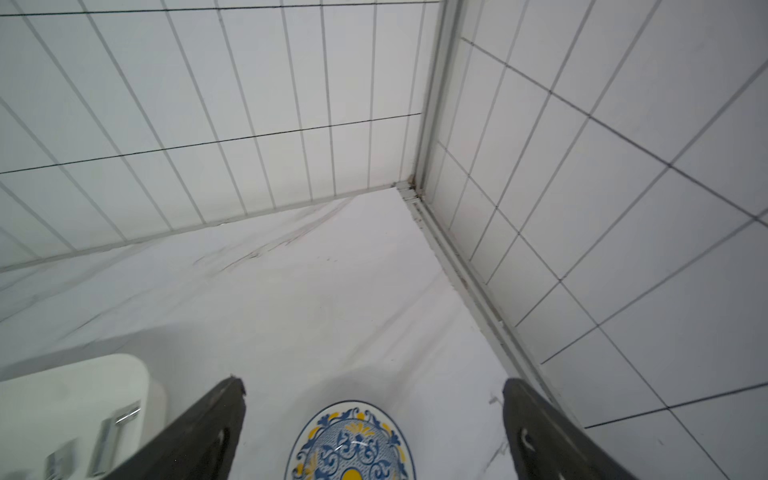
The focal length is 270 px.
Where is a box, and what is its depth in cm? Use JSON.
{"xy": [83, 383], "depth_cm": 31.2}
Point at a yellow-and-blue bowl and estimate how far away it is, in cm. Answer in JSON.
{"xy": [354, 440], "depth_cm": 28.1}
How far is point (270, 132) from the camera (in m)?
0.46
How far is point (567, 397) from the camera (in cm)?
37.0
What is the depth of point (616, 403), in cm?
31.3
